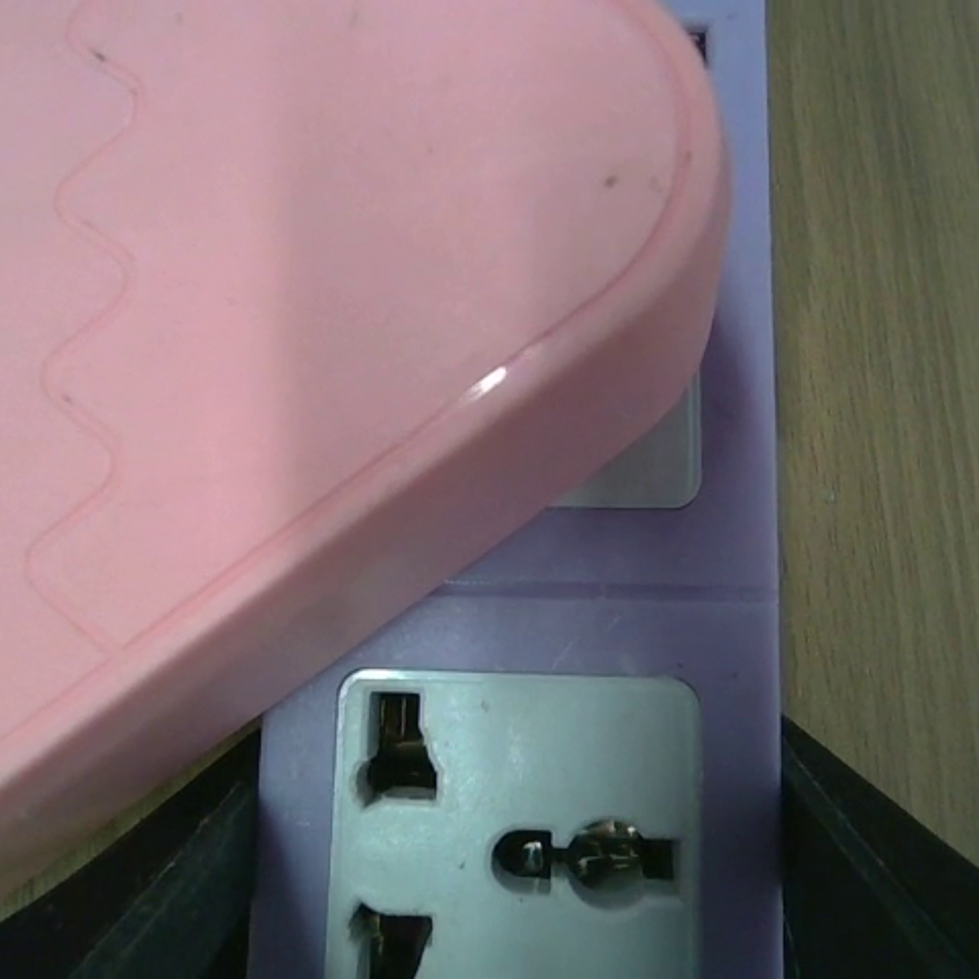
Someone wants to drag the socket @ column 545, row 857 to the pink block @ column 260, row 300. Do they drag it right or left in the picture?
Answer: Left.
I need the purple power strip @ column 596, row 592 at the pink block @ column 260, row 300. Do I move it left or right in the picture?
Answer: Left.
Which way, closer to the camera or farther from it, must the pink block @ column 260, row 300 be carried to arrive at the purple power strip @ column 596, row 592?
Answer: Farther.
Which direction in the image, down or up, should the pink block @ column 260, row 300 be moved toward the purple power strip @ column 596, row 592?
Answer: Down.
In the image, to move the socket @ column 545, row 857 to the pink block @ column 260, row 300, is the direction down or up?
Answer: Up.
